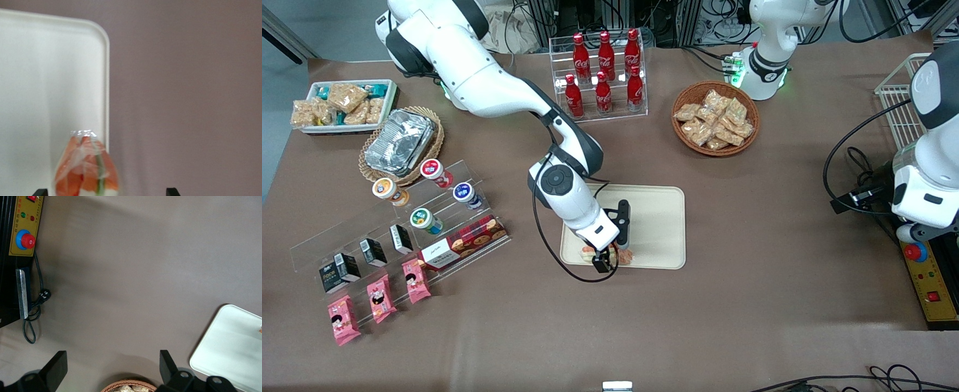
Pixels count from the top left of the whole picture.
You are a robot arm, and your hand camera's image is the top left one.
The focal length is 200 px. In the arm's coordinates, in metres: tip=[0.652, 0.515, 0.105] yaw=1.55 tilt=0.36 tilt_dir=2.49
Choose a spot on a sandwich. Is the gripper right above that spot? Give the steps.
Sandwich: pixel (86, 178)
Where the gripper would land: (106, 187)
Offset right in the picture ≈ -0.017 m
Offset up in the picture ≈ 0.008 m
Picture right, in the arm's axes = (cos(yaw), sin(yaw)) = (cos(1.55), sin(1.55)) = (0.021, 1.000)
Picture up, in the arm's axes = (-sin(yaw), cos(yaw)) = (-1.000, 0.021)
Move = offset right * picture right + offset up * picture up = -0.017 * (0.021, 1.000) + 0.008 * (-1.000, 0.021) = (-0.008, -0.017) m
Goal = tip + move = (0.652, 0.515) + (-0.008, -0.017) = (0.644, 0.498) m
Length of the move = sqrt((-0.008)^2 + (-0.017)^2) = 0.019 m
Lined up (within 0.02 m)? 0.019 < 0.02, so yes
